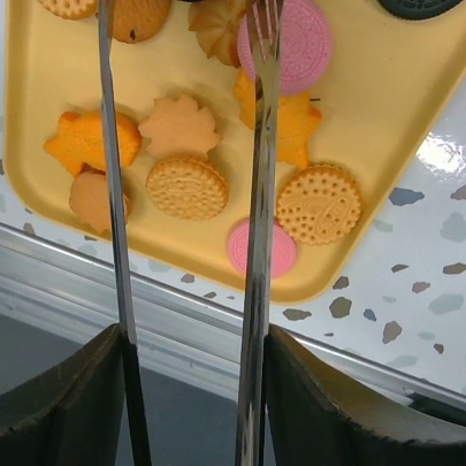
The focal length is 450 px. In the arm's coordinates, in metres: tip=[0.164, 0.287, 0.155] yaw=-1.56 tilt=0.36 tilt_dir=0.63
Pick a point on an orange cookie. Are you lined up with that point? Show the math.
Orange cookie: at (319, 204)
Where the gripper would land: (249, 179)
Gap right in the picture: about 0.041 m
Gap up in the picture: about -0.007 m
Picture right, in the arm's axes = (cos(yaw), sin(yaw)) = (cos(-1.56), sin(-1.56)) = (0.011, -1.000)
Picture up, in the arm's axes = (-sin(yaw), cos(yaw)) = (1.000, 0.011)
Move = gap right * picture right + gap up * picture up = 0.041 * (0.011, -1.000) + (-0.007) * (1.000, 0.011) = (-0.007, -0.041) m
New position = tip + move = (0.164, 0.287) + (-0.007, -0.041) = (0.157, 0.246) m
Length of the move = sqrt((-0.007)^2 + (-0.041)^2) = 0.042 m
Lined up (within 0.02 m)? 0.042 >= 0.02, so no
